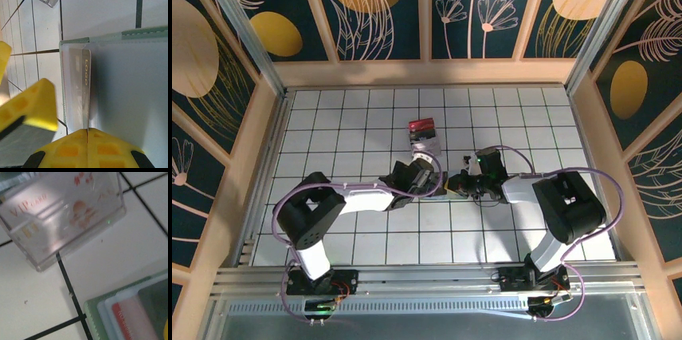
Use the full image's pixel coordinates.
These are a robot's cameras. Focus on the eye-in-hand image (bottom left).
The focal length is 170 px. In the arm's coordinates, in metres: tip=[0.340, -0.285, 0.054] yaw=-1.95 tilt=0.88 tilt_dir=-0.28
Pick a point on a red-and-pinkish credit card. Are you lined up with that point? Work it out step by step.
Red-and-pinkish credit card: at (134, 328)
Where the gripper would land if lowered vertically: (86, 330)
Error right in the image ≈ 0.035 m
Error up in the image ≈ 0.000 m
Image right, in the arm's axes = (cos(yaw), sin(yaw)) = (cos(-1.95), sin(-1.95)) = (-0.370, -0.929)
Image up, in the arm's axes = (-sin(yaw), cos(yaw)) = (0.929, -0.370)
Move = error right × image right + error up × image up = 0.035 × (-0.370, -0.929) + 0.000 × (0.929, -0.370) = (-0.013, -0.033) m
Target = tip + move = (0.340, -0.285) + (-0.013, -0.033) = (0.327, -0.318) m
Length of the move = √((-0.013)² + (-0.033)²) = 0.035 m
Lined up (within 0.02 m)? 0.035 ≥ 0.02, so no
